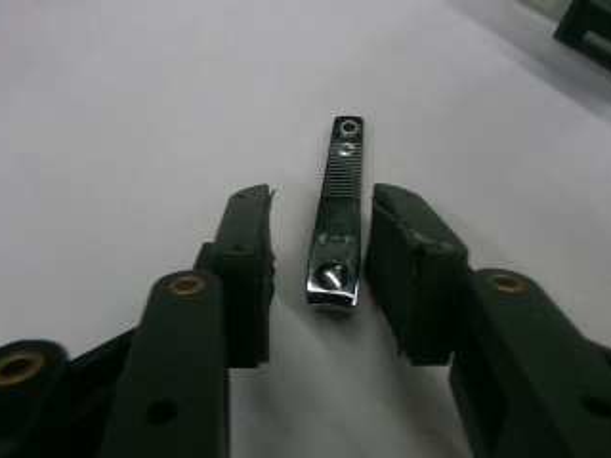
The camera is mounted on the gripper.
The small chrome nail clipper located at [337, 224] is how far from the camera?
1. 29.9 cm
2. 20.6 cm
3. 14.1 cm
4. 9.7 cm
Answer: 4
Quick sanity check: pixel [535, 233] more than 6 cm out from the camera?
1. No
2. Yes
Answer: 2
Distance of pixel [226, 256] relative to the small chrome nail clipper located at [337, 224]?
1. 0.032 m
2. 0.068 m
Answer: 1
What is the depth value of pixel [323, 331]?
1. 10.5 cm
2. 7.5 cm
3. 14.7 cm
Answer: 1
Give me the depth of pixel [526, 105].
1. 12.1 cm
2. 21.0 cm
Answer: 1
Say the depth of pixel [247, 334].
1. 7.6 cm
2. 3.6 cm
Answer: 1
